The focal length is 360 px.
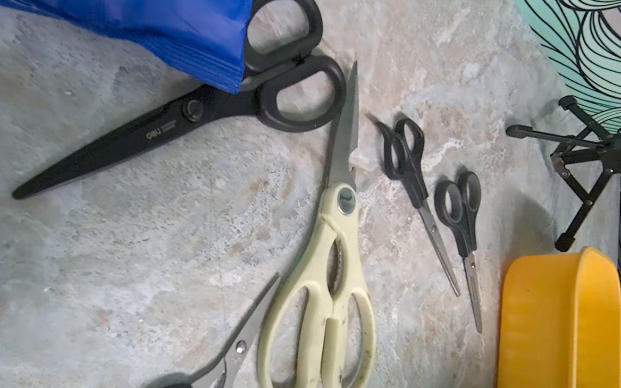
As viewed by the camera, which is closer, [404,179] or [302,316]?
[302,316]

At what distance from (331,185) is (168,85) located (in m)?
0.101

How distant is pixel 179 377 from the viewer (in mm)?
152

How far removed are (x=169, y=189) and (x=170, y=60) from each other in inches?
1.99

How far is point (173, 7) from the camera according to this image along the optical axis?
141 mm

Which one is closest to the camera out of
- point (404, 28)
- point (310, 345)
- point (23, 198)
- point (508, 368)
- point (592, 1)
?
point (23, 198)

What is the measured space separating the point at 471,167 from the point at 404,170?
0.114 m

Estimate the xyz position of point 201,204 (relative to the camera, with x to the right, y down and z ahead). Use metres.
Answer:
(-0.052, 0.006, 0.168)

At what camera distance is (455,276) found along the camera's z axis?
311 mm

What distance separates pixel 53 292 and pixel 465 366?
0.314 m

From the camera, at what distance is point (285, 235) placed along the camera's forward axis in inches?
7.79

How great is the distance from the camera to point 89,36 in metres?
0.144

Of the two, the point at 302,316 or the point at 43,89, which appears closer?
the point at 43,89

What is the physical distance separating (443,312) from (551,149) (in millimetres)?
312

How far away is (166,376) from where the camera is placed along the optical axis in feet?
0.489

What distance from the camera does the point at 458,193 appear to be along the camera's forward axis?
0.307 metres

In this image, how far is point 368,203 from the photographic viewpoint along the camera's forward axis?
24.6cm

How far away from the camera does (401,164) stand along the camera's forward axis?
10.42 inches

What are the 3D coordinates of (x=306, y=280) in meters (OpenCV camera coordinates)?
(-0.003, 0.045, 0.191)

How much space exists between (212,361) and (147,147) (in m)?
0.097

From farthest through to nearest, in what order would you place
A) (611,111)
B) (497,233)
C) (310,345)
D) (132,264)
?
1. (611,111)
2. (497,233)
3. (310,345)
4. (132,264)

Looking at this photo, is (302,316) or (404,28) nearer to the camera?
(302,316)

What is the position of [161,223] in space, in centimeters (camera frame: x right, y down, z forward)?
(-6.6, 1.3, 15.5)
